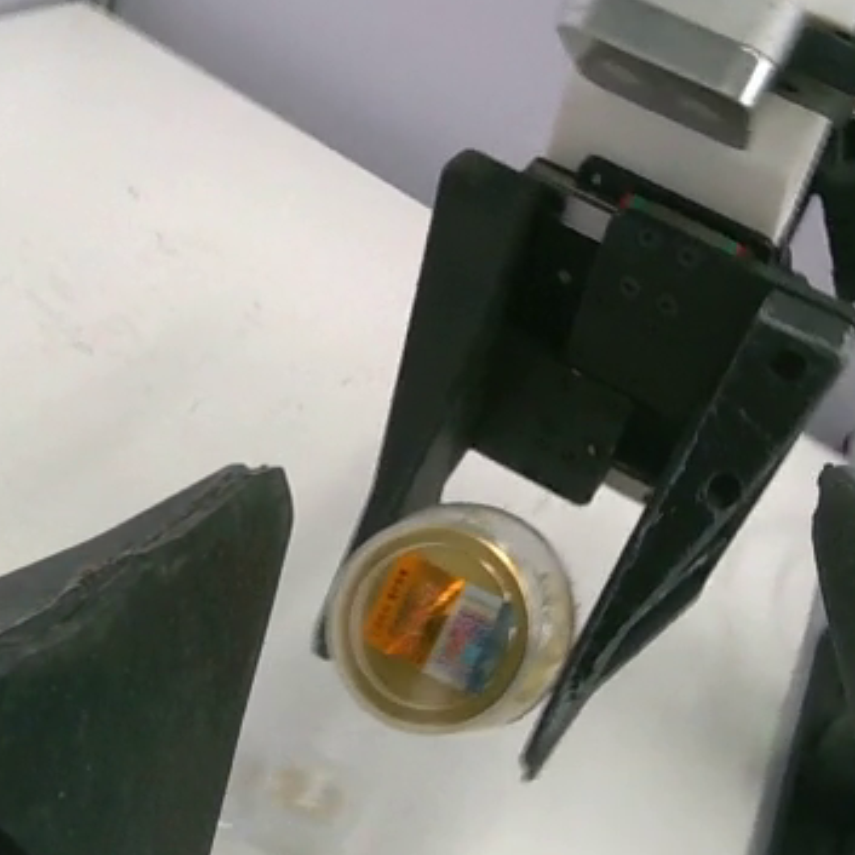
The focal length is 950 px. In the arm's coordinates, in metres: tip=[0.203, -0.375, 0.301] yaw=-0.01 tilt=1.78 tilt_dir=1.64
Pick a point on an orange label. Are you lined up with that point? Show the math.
Orange label: pixel (405, 618)
Where the gripper would land if it went straight down: (461, 652)
Error right in the picture ≈ -0.011 m
Error up in the picture ≈ 0.006 m
Picture right, in the arm's axes = (cos(yaw), sin(yaw)) = (cos(-0.01), sin(-0.01)) = (1.000, -0.010)
Picture up, in the arm's axes = (-sin(yaw), cos(yaw)) = (0.010, 1.000)
Move = error right · picture right + error up · picture up = -0.011 · (1.000, -0.010) + 0.006 · (0.010, 1.000) = (-0.011, 0.006) m
Target = tip + move = (0.203, -0.375) + (-0.011, 0.006) = (0.192, -0.369) m
Length of the move = √((-0.011)² + 0.006²) = 0.013 m
Lined up (within 0.02 m)? 0.013 < 0.02, so yes
